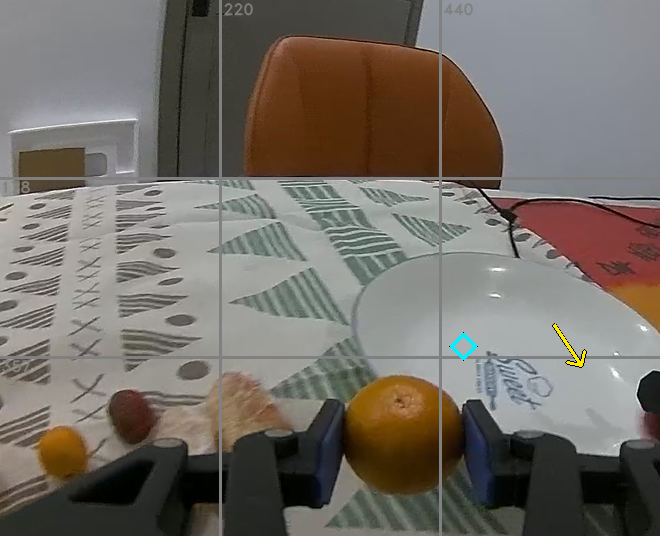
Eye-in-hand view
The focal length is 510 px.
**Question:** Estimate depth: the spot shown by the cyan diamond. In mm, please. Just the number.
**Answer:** 316

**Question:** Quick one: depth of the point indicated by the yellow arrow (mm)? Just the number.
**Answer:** 303

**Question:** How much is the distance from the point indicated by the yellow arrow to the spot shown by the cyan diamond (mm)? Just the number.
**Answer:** 82

